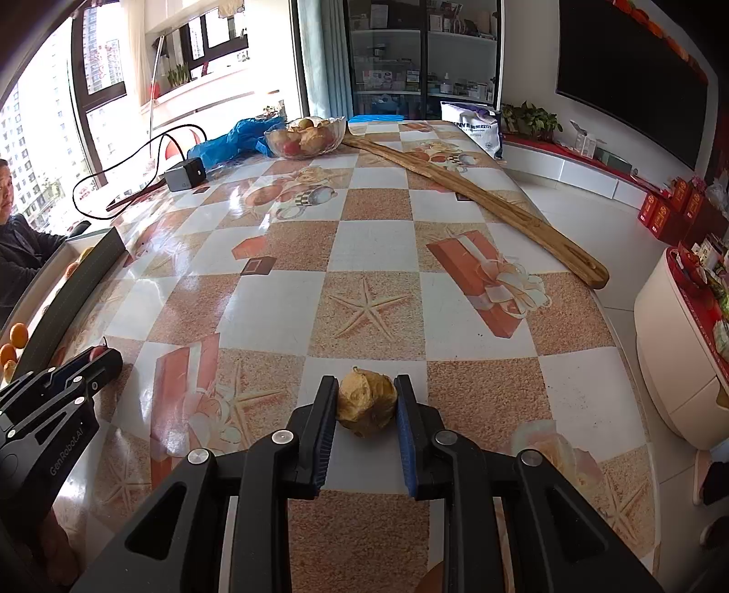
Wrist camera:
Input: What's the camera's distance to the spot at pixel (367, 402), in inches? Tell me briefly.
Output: 3.8 inches or so.
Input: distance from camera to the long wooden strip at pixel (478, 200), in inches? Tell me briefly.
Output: It's 9.1 inches away.
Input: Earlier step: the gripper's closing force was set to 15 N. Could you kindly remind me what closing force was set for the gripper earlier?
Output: The gripper's closing force was set to 15 N.
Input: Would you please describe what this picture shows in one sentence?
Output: A black gripper holds a small, rough, tan-yellow item above a table with a checkered, starfish-patterned cover in a bright room, with a bowl, a blue plastic bag and a long piece of wood further back.
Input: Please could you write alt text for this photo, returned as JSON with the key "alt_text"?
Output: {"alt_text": "Black gripper jaws holding a small tan-yellow item over a checkered tabletop decorated with starfish and ribbons."}
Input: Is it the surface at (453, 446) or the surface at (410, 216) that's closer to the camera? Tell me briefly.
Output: The surface at (453, 446) is closest.
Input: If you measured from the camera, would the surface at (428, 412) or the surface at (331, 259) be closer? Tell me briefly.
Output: Closer: the surface at (428, 412)
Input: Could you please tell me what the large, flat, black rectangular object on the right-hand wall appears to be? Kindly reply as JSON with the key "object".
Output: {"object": "a wall-mounted television or display screen"}
